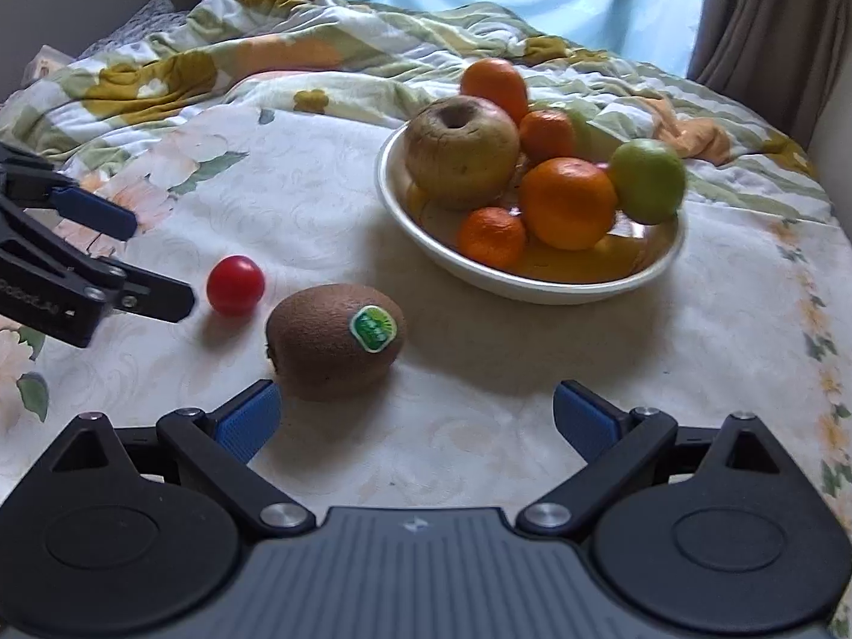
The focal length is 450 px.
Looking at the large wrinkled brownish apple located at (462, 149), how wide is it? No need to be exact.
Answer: 6 centimetres.
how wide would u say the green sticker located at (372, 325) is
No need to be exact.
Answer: 2 centimetres.
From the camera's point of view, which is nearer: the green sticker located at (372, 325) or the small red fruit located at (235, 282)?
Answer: The green sticker.
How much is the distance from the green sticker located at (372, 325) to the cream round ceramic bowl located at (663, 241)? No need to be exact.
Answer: 18 centimetres.
